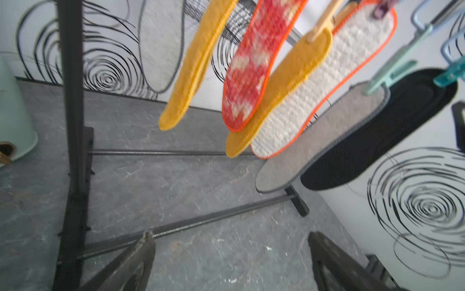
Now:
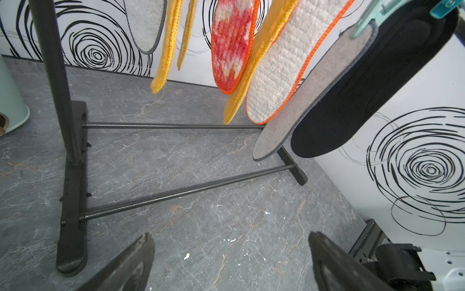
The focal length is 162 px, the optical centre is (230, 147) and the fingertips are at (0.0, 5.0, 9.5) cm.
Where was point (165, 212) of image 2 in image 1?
[165, 248]
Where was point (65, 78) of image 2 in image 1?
[82, 114]
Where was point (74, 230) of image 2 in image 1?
[70, 271]
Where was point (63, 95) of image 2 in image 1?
[77, 134]
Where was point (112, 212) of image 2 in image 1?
[110, 250]
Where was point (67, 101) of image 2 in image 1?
[79, 136]
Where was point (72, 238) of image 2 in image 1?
[68, 281]
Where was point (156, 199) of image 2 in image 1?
[156, 234]
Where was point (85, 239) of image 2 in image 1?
[80, 281]
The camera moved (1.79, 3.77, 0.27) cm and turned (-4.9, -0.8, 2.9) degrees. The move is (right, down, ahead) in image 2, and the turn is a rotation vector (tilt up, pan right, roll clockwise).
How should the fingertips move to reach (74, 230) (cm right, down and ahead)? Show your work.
Match in image 1: (70, 271)
Lens distortion: small
Without the rotation = (70, 271) rotated by (4.9, 0.8, -2.9) degrees = (89, 256)
Shift in y = 256 - 230 = 26 px
Pixels from centre = 256 - 147 = 109 px
Depth = (focal length * move down - pixels from centre * move ahead) / shift = (162 * 3.77 - 109 * 0.27) / 26 = (610.74 - 29.43) / 26 = 581.31 / 26 = 22.4 cm
Right of the camera ≈ -21.6 cm
Down from the camera ≈ 10.7 cm
Offset = (right, down, depth) - fingertips = (-21.6, 10.7, 22.4) - (0.0, 5.0, 9.5) = (-21.6, 5.7, 12.9) cm
Would the fingertips close on that exact spot? no
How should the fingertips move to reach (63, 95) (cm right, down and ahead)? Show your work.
Match in image 1: (77, 134)
Lens distortion: small
Without the rotation = (77, 134) rotated by (4.9, 0.8, -2.9) degrees = (79, 128)
Shift in y = 128 - 95 = 33 px
Pixels from centre = 128 - 147 = -19 px
Depth = (focal length * move down - pixels from centre * move ahead) / shift = (162 * 3.77 - (-19) * 0.27) / 33 = (610.74 - (-5.13)) / 33 = 615.87 / 33 = 18.7 cm
Right of the camera ≈ -19.3 cm
Down from the camera ≈ -5.6 cm
Offset = (right, down, depth) - fingertips = (-19.3, -5.6, 18.7) - (0.0, 5.0, 9.5) = (-19.3, -10.6, 9.2) cm
Would the fingertips close on that exact spot? no
